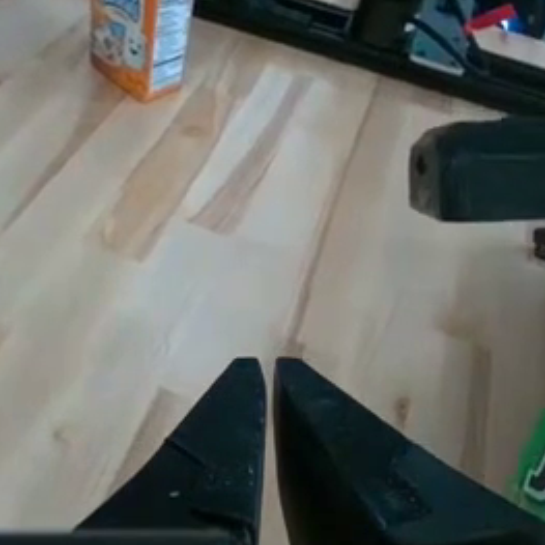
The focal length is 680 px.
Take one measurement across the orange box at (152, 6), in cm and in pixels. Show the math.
Physical span ≈ 8.1 cm
Edges: (91, 3), (191, 9)
Apparent span = sqrt((191 - 91)^2 + (9 - 3)^2) = 100 px
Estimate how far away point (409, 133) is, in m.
0.573
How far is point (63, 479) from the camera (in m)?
0.315
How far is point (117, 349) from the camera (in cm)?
37.2
